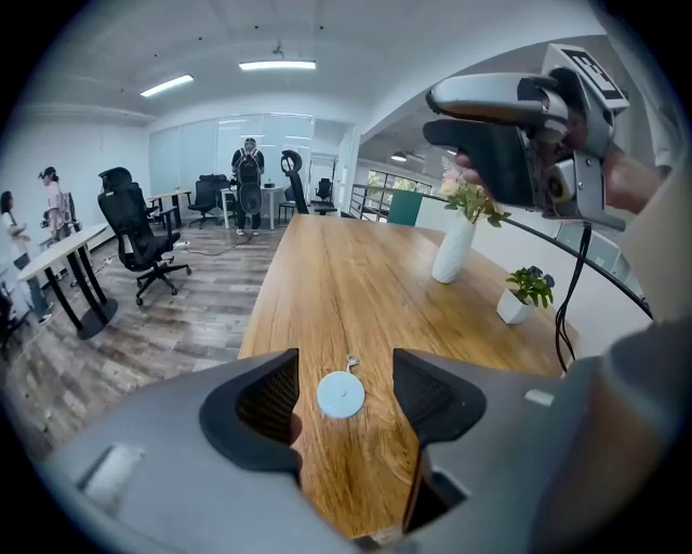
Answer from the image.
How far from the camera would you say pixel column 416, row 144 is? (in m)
4.996 m.

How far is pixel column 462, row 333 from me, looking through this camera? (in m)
0.259 m.

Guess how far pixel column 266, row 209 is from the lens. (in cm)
343.1 cm.

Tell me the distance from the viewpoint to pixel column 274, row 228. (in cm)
286.0 cm.

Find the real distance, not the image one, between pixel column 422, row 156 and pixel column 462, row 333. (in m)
7.382 m.

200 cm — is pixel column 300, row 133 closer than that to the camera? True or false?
False.

